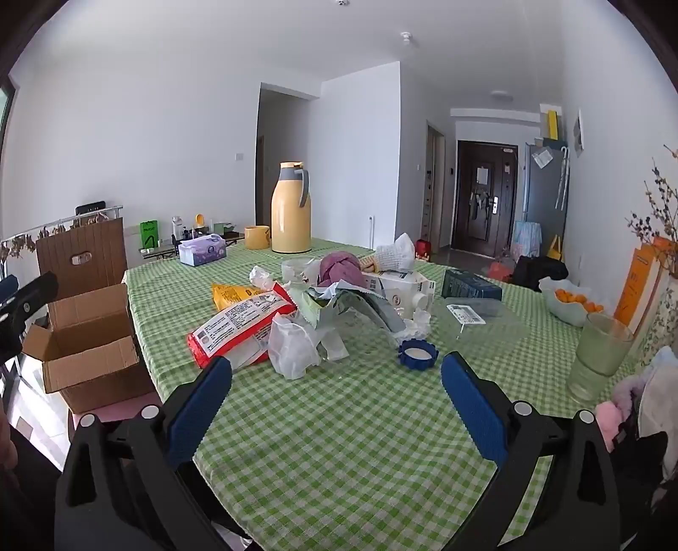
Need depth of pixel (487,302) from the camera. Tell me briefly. Maybe 0.38m.
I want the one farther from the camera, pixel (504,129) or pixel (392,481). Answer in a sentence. The farther one is pixel (504,129).
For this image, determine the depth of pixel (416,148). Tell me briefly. Close to 3.03m.
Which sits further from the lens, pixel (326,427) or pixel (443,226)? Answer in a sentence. That would be pixel (443,226).
